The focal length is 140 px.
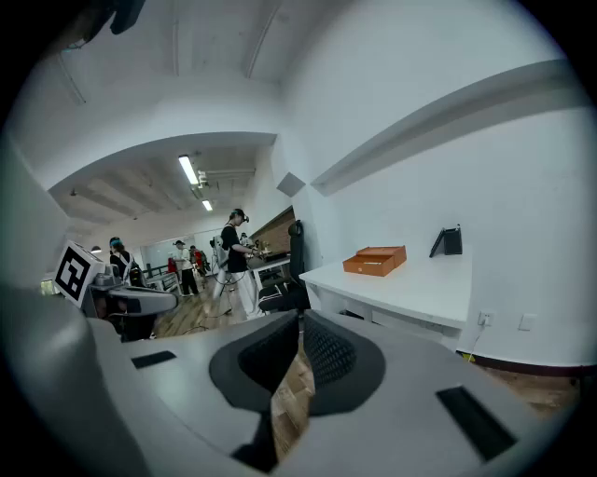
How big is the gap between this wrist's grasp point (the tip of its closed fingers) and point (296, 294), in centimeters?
140.1

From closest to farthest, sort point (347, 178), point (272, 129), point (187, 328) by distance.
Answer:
point (347, 178)
point (272, 129)
point (187, 328)

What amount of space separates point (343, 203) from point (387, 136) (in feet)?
2.261

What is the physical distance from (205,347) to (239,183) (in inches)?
196.57

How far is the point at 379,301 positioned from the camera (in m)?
0.393

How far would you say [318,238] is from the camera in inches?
56.36

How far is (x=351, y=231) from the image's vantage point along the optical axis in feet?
4.209

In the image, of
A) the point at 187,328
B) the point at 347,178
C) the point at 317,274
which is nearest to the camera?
the point at 317,274

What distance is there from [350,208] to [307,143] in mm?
815

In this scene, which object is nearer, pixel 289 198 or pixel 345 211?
pixel 345 211

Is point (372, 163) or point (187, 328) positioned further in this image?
point (187, 328)

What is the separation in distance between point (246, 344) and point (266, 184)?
10.403 feet

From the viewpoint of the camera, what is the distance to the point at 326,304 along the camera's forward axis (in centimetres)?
147.5

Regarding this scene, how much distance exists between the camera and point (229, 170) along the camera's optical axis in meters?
3.242

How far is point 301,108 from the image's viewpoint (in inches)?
48.75

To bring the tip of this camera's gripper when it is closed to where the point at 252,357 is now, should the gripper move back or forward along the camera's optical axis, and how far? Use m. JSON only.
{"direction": "back", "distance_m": 0.054}

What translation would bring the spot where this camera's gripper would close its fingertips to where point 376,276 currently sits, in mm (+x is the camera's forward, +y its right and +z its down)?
(493, 364, 117)

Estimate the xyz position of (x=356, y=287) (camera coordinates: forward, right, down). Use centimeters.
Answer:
(53.6, 23.3, 19.5)

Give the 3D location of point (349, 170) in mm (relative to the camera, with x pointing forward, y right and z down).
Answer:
(1151, 445, -623)

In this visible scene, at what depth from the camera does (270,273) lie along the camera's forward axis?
289.5 cm

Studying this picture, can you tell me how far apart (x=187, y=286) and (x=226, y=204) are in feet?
11.328

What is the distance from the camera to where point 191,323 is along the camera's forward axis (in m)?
1.896

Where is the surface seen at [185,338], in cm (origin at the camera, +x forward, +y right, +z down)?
(4.9, -5.5, 4.8)

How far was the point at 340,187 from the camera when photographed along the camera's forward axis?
4.249 ft

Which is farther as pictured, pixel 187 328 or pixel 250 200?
pixel 250 200

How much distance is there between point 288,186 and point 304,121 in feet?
2.469

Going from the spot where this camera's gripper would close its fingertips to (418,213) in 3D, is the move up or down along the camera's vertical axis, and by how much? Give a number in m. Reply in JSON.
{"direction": "up", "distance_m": 0.217}
